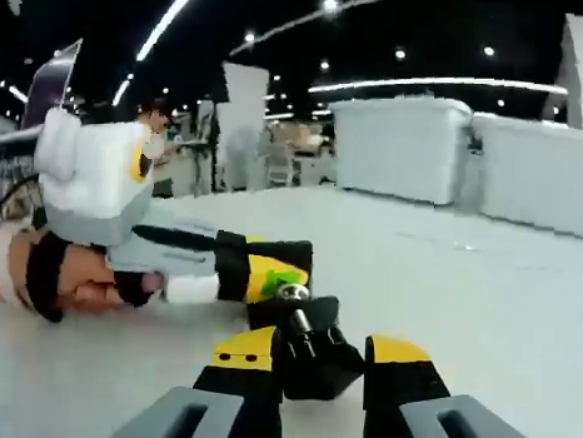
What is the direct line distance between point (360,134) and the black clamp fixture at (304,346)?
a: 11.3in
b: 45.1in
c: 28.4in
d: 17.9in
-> c
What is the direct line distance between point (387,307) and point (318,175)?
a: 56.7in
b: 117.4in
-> b
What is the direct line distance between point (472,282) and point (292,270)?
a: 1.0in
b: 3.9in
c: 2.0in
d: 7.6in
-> d
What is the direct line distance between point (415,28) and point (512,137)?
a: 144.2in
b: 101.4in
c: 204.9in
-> a
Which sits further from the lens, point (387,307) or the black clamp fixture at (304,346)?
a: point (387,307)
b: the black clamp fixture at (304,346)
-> a
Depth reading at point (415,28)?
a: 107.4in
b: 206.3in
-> a
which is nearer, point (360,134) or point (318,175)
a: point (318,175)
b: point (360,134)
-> b
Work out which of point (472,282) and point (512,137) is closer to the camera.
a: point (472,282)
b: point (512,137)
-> a
